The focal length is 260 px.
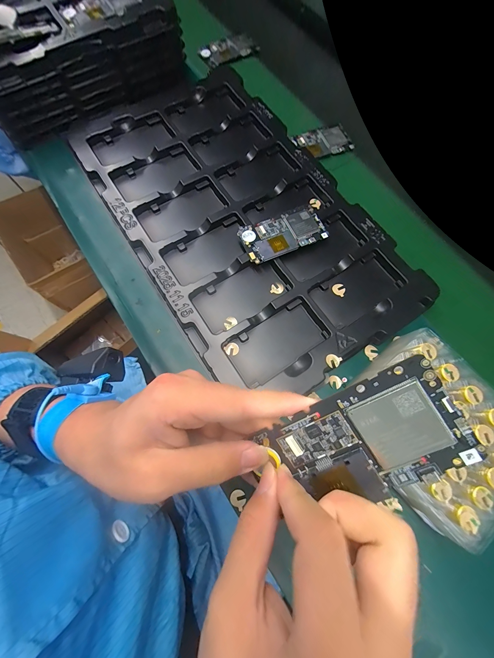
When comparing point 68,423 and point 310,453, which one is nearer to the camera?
point 310,453

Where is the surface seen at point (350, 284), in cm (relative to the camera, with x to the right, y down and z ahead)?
(15.1, -6.6, 37.9)

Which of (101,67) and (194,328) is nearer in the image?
(194,328)

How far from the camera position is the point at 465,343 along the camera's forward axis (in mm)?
479

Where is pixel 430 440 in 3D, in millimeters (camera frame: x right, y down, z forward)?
(100, 61, 140)

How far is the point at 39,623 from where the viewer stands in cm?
15.3

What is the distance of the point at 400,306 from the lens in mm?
360

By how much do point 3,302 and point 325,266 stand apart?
4.289 ft

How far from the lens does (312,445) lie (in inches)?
6.34

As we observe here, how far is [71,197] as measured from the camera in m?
0.419

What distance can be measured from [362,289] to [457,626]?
0.389 metres

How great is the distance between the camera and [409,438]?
0.143 metres

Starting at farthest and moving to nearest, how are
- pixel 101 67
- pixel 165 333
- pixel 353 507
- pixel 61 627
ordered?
pixel 101 67 > pixel 165 333 > pixel 61 627 > pixel 353 507

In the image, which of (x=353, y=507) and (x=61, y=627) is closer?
(x=353, y=507)

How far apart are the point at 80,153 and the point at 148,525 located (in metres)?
0.546

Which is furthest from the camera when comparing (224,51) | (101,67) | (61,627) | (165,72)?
(224,51)

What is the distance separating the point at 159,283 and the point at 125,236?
0.321 feet

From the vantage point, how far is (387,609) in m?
0.107

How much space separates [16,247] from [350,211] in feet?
3.783

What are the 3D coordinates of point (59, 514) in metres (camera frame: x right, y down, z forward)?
(-0.140, 0.138, 0.193)

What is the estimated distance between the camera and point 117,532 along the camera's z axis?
0.782 feet

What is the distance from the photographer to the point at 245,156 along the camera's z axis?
44.3 cm

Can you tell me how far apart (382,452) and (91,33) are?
668 millimetres
